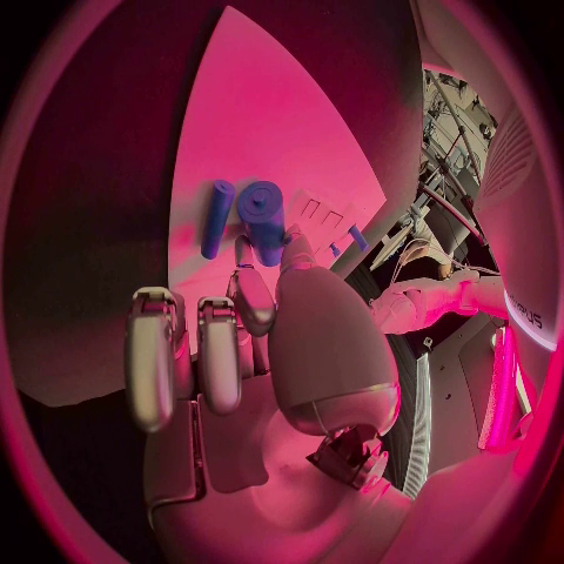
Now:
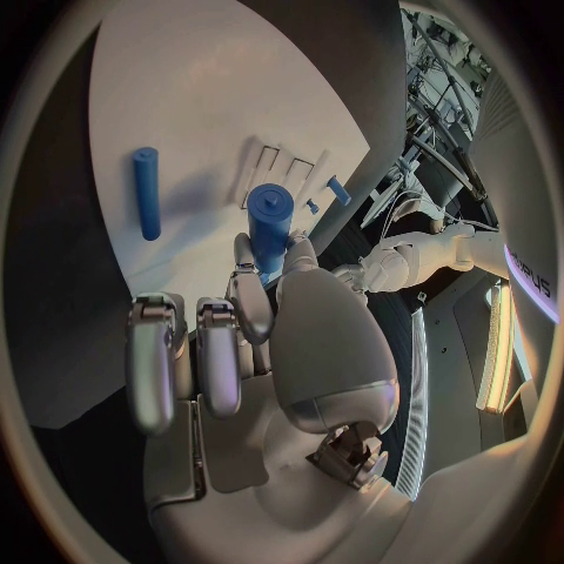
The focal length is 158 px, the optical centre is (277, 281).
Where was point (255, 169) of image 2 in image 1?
[300, 217]
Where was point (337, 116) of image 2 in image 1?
[364, 175]
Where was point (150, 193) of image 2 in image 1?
[222, 220]
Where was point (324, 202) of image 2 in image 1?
[344, 245]
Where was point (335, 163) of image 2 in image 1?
[357, 214]
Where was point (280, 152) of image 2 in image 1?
[320, 205]
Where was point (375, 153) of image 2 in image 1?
[390, 203]
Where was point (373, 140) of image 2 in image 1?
[389, 191]
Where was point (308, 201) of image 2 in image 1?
[331, 244]
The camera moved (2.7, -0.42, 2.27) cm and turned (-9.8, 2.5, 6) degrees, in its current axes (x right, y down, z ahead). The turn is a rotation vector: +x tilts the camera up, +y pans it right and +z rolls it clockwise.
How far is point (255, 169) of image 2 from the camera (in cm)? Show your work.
Match in image 1: (300, 217)
Lens distortion: too large to triangulate
Depth ≈ 11.9 cm
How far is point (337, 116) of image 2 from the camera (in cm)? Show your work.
Match in image 1: (364, 175)
Lens distortion: too large to triangulate
Depth ≈ 13.7 cm
